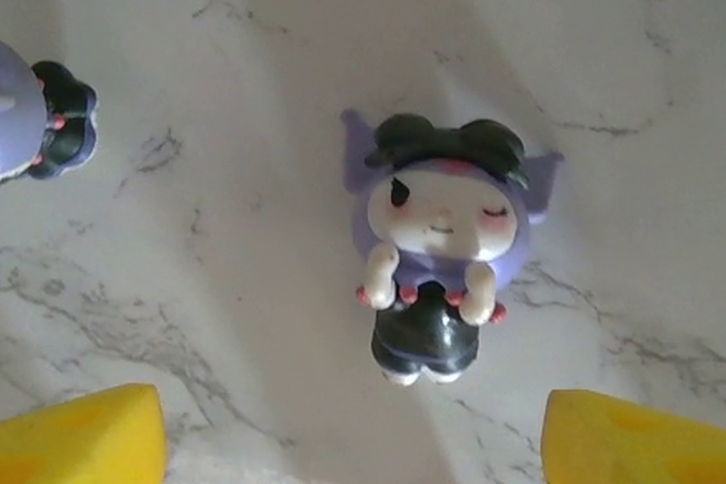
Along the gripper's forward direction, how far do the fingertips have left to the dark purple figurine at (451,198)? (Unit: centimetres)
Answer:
3.9 centimetres
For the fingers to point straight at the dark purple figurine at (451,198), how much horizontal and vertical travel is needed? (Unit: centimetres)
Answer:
right: 1.8 centimetres / up: 1.6 centimetres
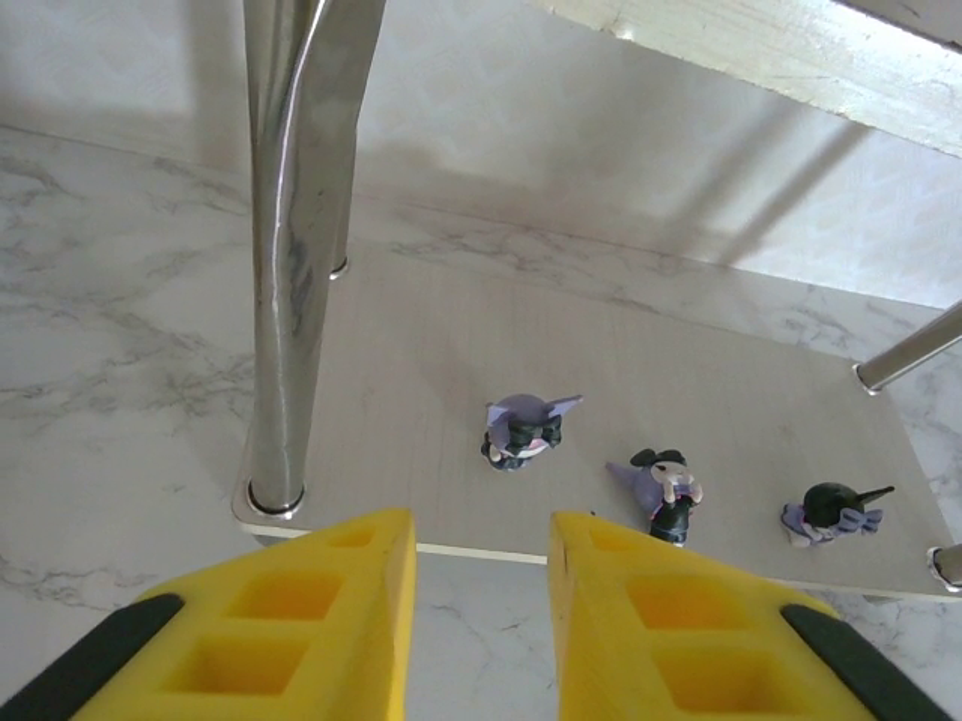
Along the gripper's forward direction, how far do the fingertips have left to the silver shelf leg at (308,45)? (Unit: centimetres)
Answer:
4.2 centimetres
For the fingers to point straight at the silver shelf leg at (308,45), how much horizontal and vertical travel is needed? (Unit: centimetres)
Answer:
left: 3.0 centimetres / up: 7.0 centimetres
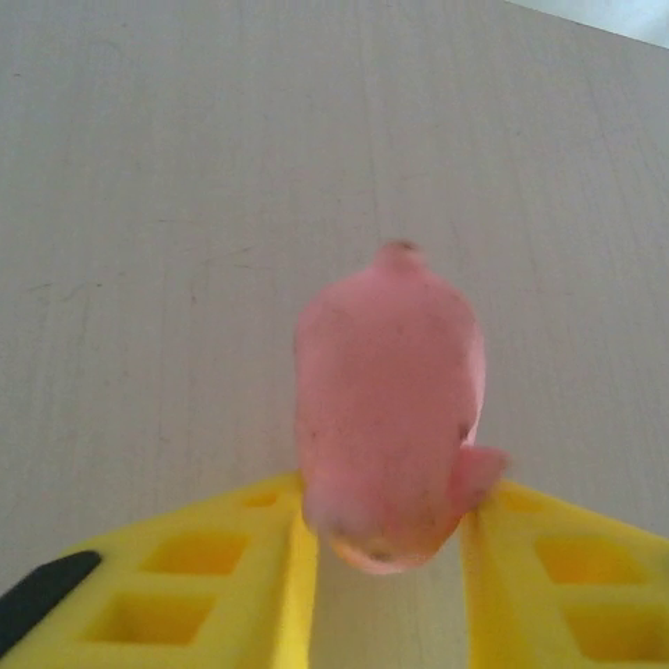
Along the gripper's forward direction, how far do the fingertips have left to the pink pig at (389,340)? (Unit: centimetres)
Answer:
0.5 centimetres
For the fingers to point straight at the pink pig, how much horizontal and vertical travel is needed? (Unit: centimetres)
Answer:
left: 0.0 centimetres / up: 3.0 centimetres
